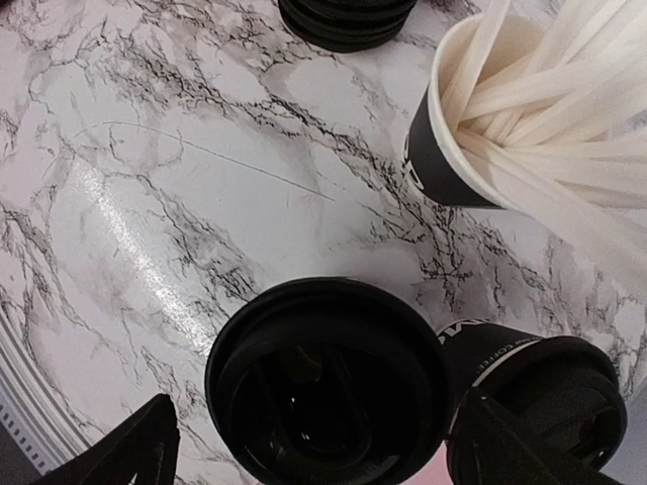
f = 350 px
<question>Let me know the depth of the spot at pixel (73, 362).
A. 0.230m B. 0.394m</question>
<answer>A</answer>
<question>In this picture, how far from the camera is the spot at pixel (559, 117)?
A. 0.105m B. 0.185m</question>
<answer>A</answer>
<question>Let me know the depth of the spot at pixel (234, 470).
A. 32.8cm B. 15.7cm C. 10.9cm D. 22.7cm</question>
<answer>D</answer>
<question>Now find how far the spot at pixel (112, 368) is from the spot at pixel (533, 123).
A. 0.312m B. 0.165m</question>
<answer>A</answer>
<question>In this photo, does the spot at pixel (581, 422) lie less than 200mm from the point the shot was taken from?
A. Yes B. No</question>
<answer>A</answer>
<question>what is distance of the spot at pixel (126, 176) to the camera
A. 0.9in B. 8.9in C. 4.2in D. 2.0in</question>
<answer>B</answer>
